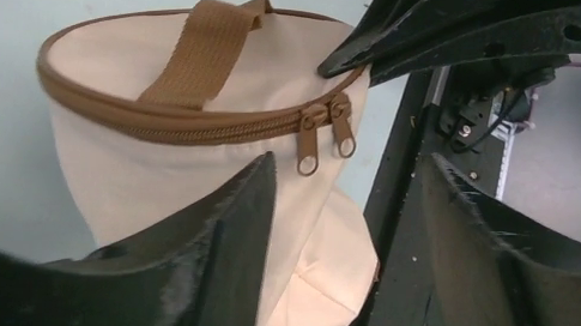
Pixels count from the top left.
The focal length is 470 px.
Report fingertip-to-brown strap seen at (217, 28) range. I need it in cm.
7.8

With 2 centimeters more along my pointing direction, would I still be short of the bag seen at (169, 100)?
Yes.

On which side, left or right, of the fingers is the bag seen at (169, 100)?
left

